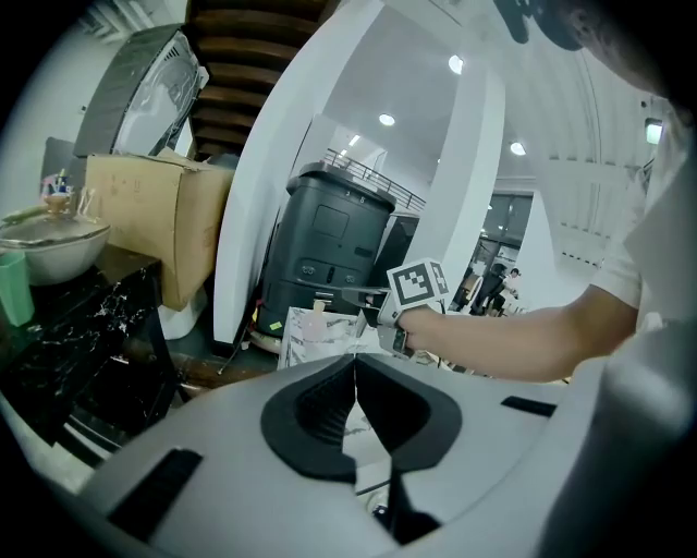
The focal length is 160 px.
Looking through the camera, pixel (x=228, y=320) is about 650 mm away.
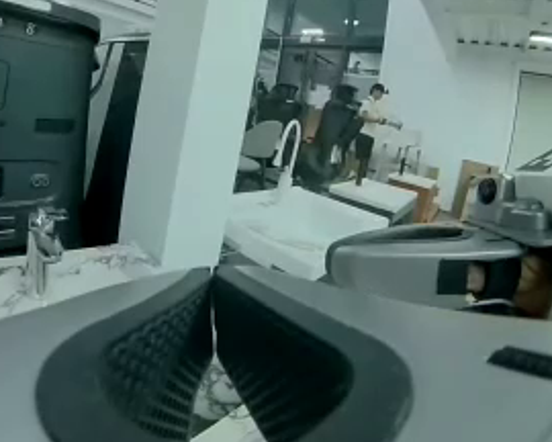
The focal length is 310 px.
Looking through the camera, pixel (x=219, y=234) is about 899 mm away.
